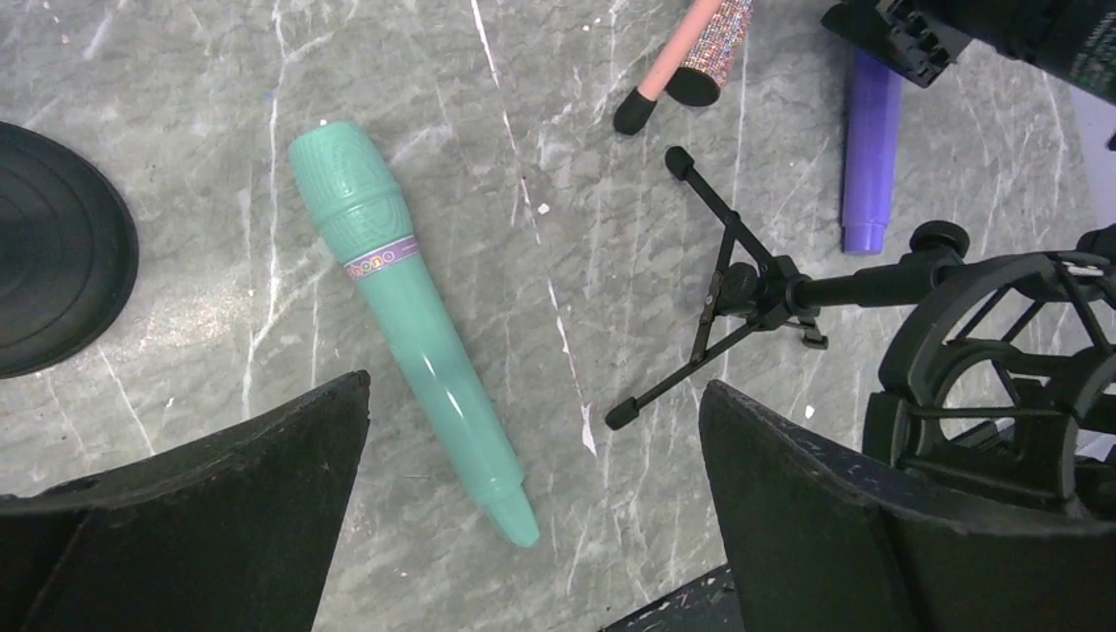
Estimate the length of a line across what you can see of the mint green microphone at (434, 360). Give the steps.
Actual span ≈ 23.2 cm
Edge pixels: (318, 128), (527, 546)
Apparent span = √((527 − 318)² + (546 − 128)²) = 467 px
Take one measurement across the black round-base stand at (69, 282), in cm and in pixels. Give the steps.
Actual span ≈ 9.1 cm
Edge pixels: (69, 149), (69, 357)
Apparent span = 357 − 149 = 208 px
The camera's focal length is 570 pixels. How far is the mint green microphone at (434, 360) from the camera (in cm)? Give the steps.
Distance from the camera = focal length × actual span ÷ apparent span = 570 × 23.2 ÷ 467 = 28.3 cm
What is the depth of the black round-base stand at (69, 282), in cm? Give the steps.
Distance from the camera = focal length × actual span ÷ apparent span = 570 × 9.1 ÷ 208 = 24.9 cm
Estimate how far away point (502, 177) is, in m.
0.332
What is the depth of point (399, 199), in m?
0.275
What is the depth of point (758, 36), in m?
0.411
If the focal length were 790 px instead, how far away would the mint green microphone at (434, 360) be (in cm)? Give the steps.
Distance from the camera = focal length × actual span ÷ apparent span = 790 × 23.2 ÷ 467 = 39.2 cm
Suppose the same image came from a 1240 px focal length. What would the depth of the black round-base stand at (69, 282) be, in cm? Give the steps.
Distance from the camera = focal length × actual span ÷ apparent span = 1240 × 9.1 ÷ 208 = 54.2 cm
